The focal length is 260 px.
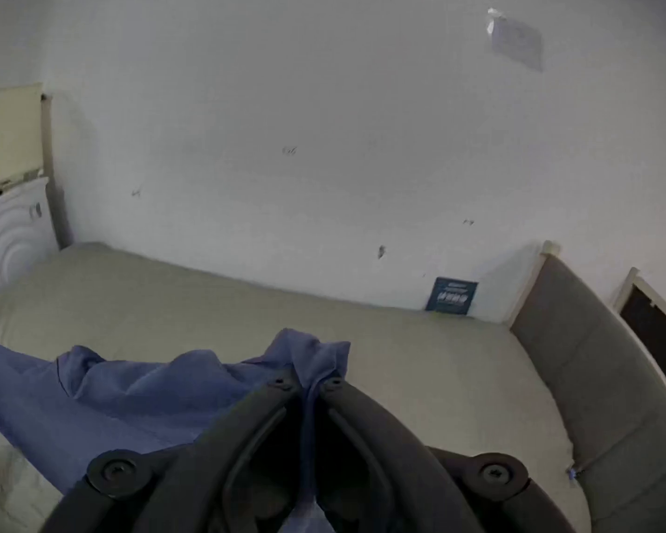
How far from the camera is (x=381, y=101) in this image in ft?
2.157

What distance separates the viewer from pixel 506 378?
63.1cm

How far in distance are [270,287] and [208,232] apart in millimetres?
309

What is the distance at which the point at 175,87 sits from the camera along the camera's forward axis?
64.6cm

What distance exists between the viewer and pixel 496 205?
77.0cm

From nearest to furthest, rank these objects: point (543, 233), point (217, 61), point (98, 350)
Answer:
point (98, 350)
point (217, 61)
point (543, 233)

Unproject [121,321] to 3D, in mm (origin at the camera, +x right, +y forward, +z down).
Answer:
(-626, 616, 177)

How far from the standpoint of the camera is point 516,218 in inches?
30.81

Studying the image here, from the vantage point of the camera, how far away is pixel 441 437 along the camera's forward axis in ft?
1.603

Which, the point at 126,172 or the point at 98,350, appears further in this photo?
the point at 126,172

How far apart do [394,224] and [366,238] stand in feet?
0.341

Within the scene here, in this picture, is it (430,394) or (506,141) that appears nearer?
(430,394)

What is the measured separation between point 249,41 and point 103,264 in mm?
1017

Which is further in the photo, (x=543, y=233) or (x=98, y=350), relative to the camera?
(x=543, y=233)

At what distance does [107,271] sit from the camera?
0.796 m

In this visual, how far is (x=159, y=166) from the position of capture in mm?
785

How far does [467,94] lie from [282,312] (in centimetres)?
88.5

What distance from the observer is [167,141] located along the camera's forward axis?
2.429ft

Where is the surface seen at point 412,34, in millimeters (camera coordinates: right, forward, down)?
(246, 545, -656)

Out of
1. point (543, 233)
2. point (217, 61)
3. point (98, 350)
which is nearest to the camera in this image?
point (98, 350)

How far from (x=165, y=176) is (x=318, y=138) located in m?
0.581

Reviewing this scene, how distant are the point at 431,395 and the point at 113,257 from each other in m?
1.285

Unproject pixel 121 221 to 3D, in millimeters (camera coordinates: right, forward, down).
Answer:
(-925, 907, -185)
